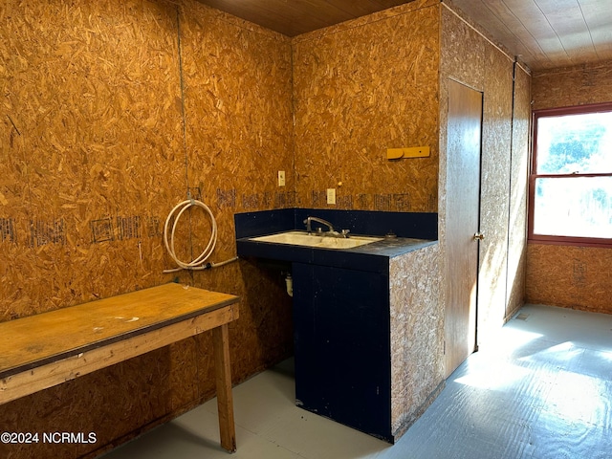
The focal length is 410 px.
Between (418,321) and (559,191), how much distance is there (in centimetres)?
308

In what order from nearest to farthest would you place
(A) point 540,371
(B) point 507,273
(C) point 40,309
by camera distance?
1. (C) point 40,309
2. (A) point 540,371
3. (B) point 507,273

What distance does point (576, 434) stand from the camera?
7.45 feet

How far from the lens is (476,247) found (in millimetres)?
3299

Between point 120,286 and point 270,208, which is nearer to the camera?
point 120,286

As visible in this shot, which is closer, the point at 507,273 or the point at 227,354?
the point at 227,354

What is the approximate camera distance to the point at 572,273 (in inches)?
176

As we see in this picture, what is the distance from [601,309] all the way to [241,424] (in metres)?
3.95

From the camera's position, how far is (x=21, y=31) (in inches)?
72.3

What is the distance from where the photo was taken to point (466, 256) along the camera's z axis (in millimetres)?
3107

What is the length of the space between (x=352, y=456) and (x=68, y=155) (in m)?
2.09

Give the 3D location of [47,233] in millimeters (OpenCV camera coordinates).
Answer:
(-1231, 20, 1970)

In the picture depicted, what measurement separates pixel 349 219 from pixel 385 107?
819 mm

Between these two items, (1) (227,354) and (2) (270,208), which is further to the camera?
(2) (270,208)

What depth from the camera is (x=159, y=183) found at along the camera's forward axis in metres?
2.40

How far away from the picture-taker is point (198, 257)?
2639 mm

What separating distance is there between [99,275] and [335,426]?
5.18 ft

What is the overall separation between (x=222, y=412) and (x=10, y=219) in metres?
1.40

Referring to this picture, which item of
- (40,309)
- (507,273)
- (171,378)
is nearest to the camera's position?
(40,309)

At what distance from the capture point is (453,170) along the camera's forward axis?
2807mm

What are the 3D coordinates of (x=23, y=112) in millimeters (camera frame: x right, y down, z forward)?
(-1271, -527, 1862)

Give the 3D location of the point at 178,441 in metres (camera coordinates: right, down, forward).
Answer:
(-0.72, 1.19, 2.33)

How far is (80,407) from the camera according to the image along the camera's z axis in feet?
6.89
